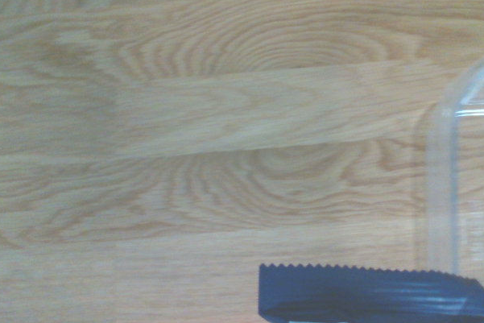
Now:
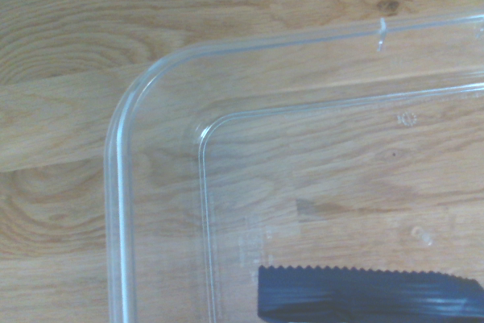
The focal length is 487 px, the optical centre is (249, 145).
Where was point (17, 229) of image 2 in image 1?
[258, 199]
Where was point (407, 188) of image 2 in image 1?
out of view
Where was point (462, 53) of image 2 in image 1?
out of view
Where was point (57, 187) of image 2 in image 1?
[297, 165]
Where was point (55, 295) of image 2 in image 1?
[293, 260]
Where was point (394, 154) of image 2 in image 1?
out of view
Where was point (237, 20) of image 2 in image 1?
[469, 33]
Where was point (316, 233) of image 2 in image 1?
out of view
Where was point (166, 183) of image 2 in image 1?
[397, 171]
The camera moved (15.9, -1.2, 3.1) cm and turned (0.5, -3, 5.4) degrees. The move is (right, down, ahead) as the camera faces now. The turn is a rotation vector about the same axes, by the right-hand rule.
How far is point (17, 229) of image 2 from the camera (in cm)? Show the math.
Same point in image 1: (258, 199)
Lens distortion: small
With the camera's turn undone = (258, 199) rotated by (-0.5, 3, -5.4) degrees = (289, 201)
Disparity in x = 289 - 17 = 272 px
Pixels from centre = 289 - 249 = 40 px
Depth = (focal length * move right - pixels from centre * move ahead) / disparity = (487 * 15.9 - 40 * 3.1) / 272 = (7743.3 - 124) / 272 = 7619.3 / 272 = 28.0 cm
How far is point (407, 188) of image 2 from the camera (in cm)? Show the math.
Same point in image 1: out of view, so can't triangulate
Depth: about 26.1 cm
